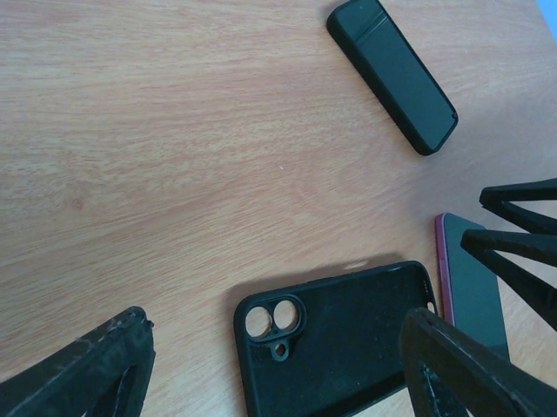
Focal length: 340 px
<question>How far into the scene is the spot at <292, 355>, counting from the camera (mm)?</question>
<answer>Its depth is about 190 mm.</answer>
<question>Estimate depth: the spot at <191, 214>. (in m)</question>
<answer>Approximately 0.188 m.</answer>
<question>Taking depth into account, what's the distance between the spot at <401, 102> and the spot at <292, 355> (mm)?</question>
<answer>Straight line: 230 mm.</answer>
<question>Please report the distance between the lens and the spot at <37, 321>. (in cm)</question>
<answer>I'd say 14.2 cm.</answer>
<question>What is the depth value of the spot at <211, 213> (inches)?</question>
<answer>About 7.6 in.</answer>
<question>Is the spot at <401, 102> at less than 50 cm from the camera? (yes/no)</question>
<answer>yes</answer>
